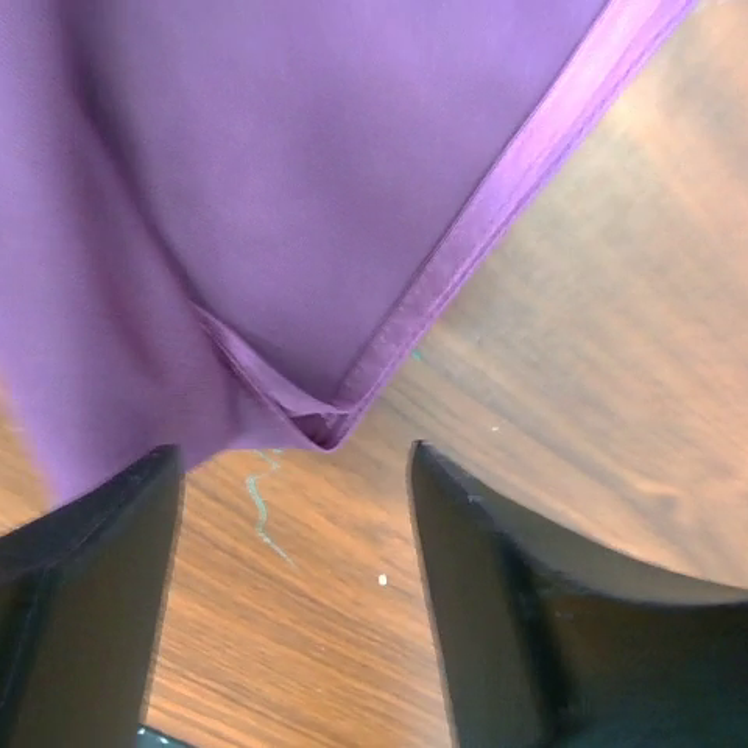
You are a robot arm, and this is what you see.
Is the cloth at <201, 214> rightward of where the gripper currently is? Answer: No.
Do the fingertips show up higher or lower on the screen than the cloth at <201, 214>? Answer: Lower.
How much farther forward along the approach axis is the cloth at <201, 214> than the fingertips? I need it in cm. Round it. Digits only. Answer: 5
